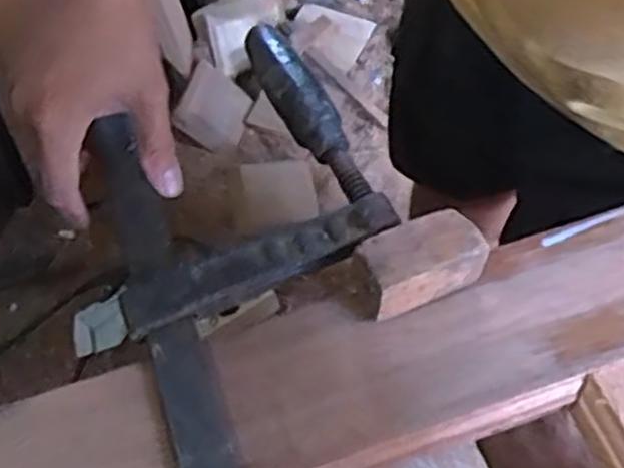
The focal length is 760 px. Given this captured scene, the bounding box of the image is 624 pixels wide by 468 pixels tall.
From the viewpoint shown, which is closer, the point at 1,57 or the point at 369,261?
the point at 369,261

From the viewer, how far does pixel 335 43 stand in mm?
1444

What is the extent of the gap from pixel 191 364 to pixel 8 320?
0.911 metres

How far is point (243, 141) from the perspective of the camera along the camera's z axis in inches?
55.15

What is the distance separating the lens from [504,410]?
433 millimetres

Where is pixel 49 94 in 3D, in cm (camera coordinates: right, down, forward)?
(-14.7, -7.9, 41.4)

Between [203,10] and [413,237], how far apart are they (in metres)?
1.048

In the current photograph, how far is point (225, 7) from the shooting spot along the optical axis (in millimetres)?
1391

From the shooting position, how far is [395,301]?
16.70 inches

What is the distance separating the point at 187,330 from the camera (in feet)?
1.374

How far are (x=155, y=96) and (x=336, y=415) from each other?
0.681 feet

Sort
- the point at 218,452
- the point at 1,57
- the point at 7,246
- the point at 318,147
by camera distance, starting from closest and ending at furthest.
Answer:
the point at 218,452, the point at 318,147, the point at 1,57, the point at 7,246

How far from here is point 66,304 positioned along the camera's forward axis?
120.6cm

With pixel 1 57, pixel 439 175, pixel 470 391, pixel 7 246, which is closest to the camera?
pixel 470 391

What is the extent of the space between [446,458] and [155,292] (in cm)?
19.1

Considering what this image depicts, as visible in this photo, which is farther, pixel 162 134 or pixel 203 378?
pixel 162 134

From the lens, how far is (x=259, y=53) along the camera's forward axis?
20.15 inches

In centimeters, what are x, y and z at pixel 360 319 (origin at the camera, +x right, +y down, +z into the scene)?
(2.7, 4.9, 44.3)

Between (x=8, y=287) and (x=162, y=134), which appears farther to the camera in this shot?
(x=8, y=287)

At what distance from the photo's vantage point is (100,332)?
3.881 ft

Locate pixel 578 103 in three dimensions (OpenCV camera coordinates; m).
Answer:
(0.161, -0.079, 0.490)

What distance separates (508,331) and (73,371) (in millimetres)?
900

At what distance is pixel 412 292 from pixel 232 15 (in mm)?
1071
